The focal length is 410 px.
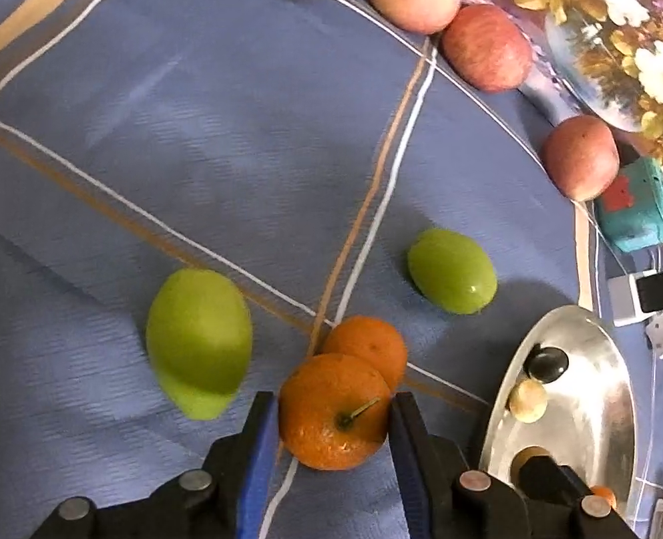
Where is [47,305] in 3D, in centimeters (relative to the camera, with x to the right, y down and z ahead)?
(-10.8, 1.2, 12.8)

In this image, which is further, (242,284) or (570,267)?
(570,267)

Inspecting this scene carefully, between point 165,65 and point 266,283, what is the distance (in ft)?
0.40

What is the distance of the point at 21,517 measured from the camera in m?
0.10

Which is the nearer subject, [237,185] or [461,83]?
[237,185]

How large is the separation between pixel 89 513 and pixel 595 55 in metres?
0.46

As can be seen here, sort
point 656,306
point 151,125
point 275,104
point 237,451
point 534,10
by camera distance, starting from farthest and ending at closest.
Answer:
point 656,306
point 534,10
point 275,104
point 151,125
point 237,451

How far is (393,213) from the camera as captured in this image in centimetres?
21.9

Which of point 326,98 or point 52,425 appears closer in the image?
point 52,425

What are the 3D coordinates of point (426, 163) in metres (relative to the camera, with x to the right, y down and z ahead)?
(0.058, -0.066, 0.243)

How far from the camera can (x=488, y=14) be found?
0.846 ft

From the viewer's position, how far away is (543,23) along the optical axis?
289 mm

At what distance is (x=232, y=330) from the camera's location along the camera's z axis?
131 millimetres

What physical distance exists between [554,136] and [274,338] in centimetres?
30.2

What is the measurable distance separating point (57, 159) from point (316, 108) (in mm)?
135

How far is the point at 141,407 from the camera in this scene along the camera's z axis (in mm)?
136

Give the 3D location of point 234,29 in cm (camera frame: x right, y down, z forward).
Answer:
(-5.5, -13.8, 20.2)

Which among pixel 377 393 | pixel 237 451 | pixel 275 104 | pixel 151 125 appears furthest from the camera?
pixel 275 104

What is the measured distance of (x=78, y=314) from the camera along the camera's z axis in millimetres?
133

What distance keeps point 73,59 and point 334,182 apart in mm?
151

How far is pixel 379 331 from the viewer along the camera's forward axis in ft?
0.54

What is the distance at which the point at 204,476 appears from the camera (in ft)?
0.25

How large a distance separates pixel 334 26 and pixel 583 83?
260 millimetres
